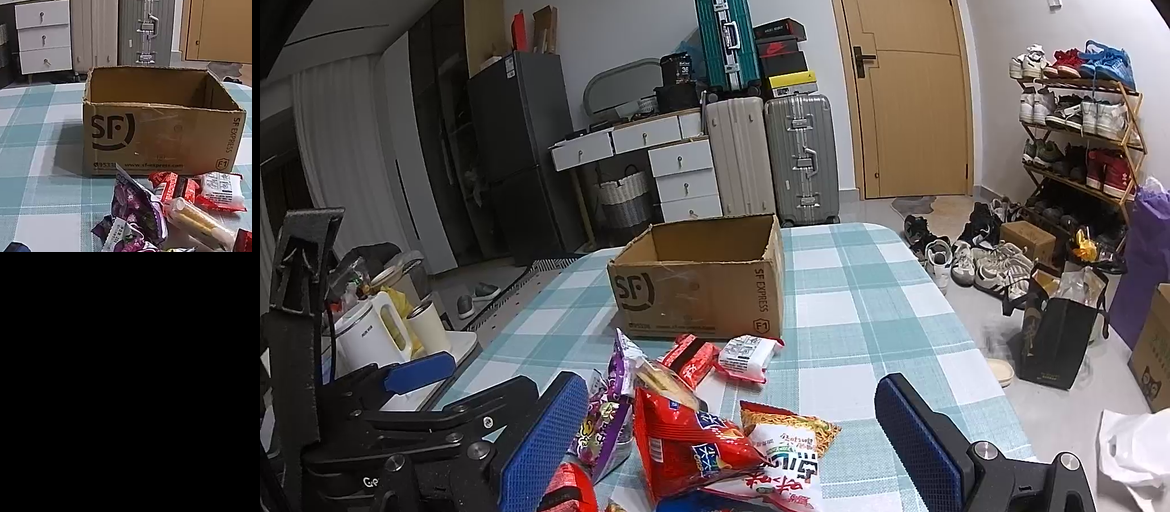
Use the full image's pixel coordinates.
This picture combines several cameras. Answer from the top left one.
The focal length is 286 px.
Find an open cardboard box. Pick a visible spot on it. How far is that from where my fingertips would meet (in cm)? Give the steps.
Where the fingertips would meet: pixel (147, 240), depth ~ 13.1 cm
Open cardboard box: pixel (160, 134), depth ~ 40.7 cm
Ahead = object depth - fingertip depth = 40.7 - 13.1 = 27.6 cm
Right of the fingertips ~ 1.8 cm
Down from the fingertips ~ -8.0 cm
Straight-line distance = sqrt(ahead**2 + right**2 + down**2) = sqrt(27.6**2 + 1.8**2 + (-8.0)**2) = 28.8 cm
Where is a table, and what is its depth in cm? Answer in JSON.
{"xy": [8, 152], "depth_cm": 49.1}
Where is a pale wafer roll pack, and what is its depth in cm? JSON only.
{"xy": [197, 224], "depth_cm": 29.0}
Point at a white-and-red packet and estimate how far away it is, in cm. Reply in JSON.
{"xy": [223, 189], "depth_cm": 39.9}
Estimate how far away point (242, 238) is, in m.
0.23
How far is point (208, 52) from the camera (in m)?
2.98
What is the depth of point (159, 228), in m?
0.29
